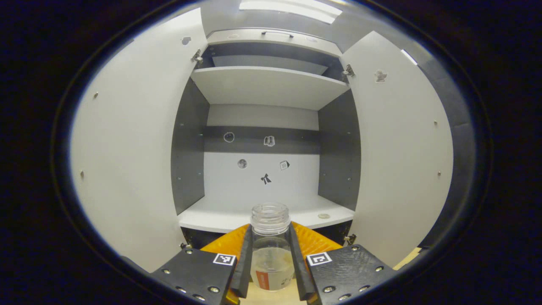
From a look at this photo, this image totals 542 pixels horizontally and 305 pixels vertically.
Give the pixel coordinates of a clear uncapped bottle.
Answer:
(271,250)

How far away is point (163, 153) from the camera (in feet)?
0.690

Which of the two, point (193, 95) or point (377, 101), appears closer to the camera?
point (377, 101)

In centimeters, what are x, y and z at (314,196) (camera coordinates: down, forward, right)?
(20.9, 53.9, 18.9)

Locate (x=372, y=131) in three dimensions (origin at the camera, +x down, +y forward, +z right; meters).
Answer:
(-0.065, 0.261, 0.253)

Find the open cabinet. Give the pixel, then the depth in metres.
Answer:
(231, 189), 0.503 metres

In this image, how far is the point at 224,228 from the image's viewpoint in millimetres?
244

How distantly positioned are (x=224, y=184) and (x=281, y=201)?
242 millimetres

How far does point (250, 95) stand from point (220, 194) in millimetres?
450

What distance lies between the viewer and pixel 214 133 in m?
0.501

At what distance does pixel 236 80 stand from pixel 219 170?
0.377m

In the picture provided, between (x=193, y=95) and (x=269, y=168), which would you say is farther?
(x=269, y=168)

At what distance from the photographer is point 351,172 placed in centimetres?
35.3

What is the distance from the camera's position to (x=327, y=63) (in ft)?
1.270

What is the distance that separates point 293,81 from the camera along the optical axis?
35.3 cm

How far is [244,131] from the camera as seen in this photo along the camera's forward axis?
20.45 inches

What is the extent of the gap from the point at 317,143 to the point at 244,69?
17.65 inches

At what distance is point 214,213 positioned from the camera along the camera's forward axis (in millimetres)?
332

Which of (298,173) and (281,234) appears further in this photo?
(298,173)
